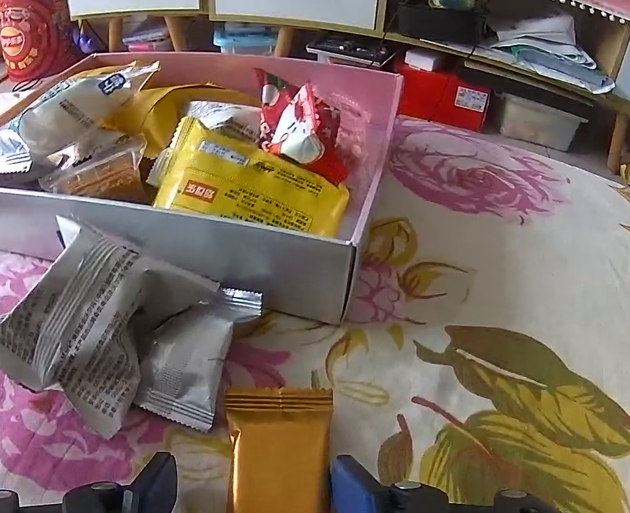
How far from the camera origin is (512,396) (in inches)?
7.73

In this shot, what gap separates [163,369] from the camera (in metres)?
0.172

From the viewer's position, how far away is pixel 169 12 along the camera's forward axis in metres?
1.040

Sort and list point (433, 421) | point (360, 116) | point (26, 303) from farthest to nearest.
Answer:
point (360, 116)
point (433, 421)
point (26, 303)

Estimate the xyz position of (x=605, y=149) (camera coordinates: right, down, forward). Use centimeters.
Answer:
(80.9, -33.3, 115.4)

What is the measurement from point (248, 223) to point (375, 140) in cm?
14.2

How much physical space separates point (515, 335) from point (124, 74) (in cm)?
27.1

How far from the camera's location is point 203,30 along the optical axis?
115.9 cm

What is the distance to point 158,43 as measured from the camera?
1149 mm

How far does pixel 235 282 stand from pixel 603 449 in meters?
0.184

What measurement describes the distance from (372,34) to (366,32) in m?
0.015

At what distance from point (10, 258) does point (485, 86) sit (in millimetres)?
1053

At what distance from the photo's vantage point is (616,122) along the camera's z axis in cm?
100.5

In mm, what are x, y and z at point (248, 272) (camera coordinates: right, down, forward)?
(-28, 7, 201)

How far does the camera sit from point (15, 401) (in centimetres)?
16.9

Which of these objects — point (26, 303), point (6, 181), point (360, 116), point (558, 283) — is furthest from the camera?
point (360, 116)

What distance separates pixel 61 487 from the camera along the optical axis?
0.471ft

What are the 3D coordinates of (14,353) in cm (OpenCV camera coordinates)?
(-11.6, 3.3, 15.8)

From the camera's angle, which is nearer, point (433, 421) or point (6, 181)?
point (433, 421)

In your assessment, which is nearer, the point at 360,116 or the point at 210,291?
the point at 210,291

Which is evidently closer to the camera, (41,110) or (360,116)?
(41,110)

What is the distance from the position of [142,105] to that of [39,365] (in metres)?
0.168

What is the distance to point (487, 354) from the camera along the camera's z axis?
0.695 ft
